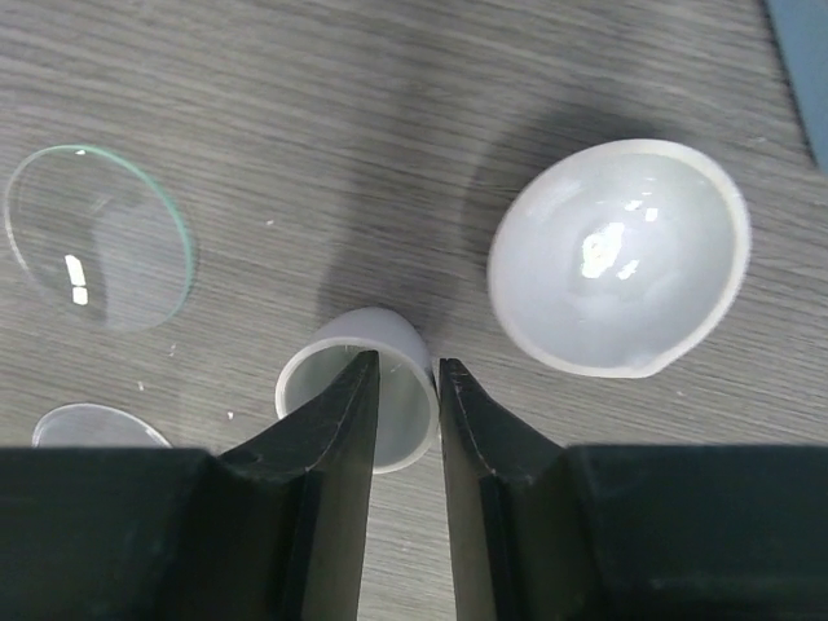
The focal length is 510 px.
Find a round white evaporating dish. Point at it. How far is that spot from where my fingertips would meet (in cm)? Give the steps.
Where the fingertips would meet: at (406, 371), depth ≈ 14.9 cm
Round white evaporating dish: at (619, 258), depth ≈ 13.6 cm
Forward = object depth − fingertip depth = 13.6 − 14.9 = -1.3 cm
Right of the fingertips ≈ 5.7 cm
Down from the fingertips ≈ -3.2 cm
Distance = √(forward² + right² + down²) = √((-1.3)² + 5.7² + (-3.2)²) = 6.7 cm
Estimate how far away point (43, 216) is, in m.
0.161
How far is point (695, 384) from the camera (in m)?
0.168
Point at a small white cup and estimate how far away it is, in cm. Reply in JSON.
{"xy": [409, 408], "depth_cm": 15.2}
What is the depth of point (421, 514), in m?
0.203
